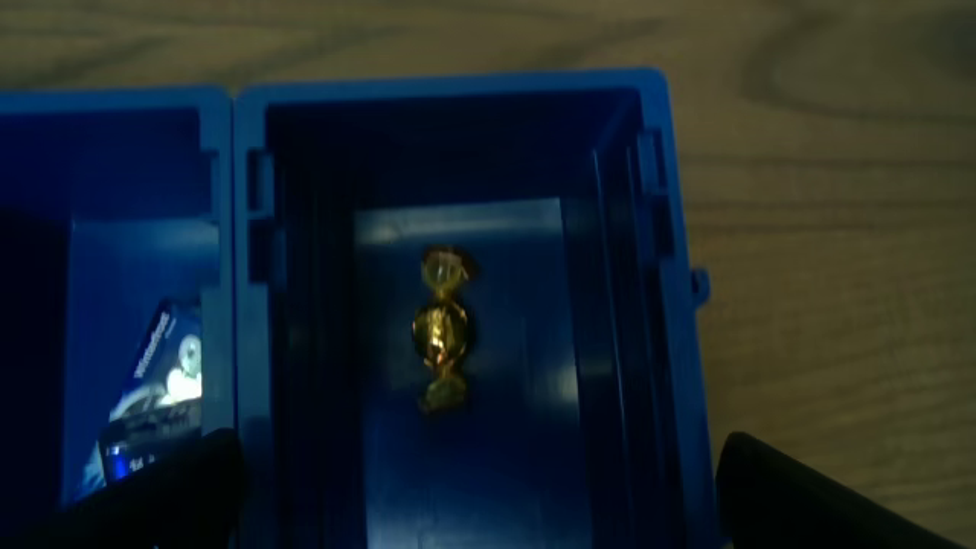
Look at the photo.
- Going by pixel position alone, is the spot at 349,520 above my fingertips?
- No.
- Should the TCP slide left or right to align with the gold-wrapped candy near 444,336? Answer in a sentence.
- Compared with the jaws, the gold-wrapped candy near 444,336 is off to the left.
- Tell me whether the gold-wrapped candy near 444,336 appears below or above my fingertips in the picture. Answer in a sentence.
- In the picture, the gold-wrapped candy near 444,336 is above the fingertips.
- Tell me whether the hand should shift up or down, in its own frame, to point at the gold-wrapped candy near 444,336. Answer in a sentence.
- To aim directly at the gold-wrapped candy near 444,336, the end effector must shift, in its own frame, down.
